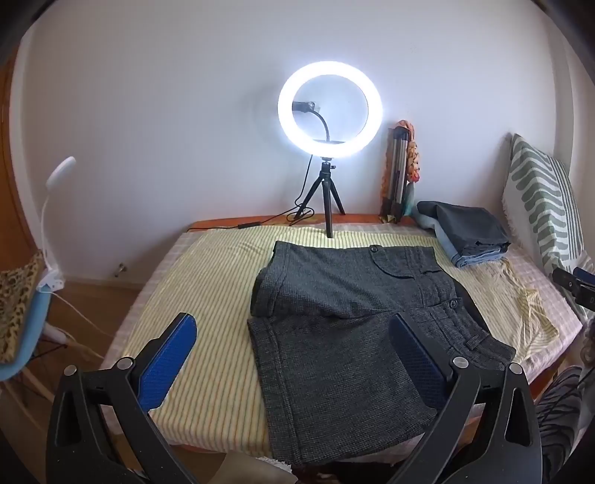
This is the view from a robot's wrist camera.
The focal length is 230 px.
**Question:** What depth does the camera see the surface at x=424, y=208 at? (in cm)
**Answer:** 61.2 centimeters

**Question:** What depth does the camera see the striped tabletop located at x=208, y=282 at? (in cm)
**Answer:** 46.2 centimeters

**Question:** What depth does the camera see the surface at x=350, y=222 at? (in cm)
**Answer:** 66.9 centimeters

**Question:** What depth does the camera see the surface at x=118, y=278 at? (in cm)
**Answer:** 91.0 centimeters

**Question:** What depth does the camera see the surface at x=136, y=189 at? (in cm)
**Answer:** 67.8 centimeters

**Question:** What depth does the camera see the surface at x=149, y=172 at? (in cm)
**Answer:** 64.8 centimeters

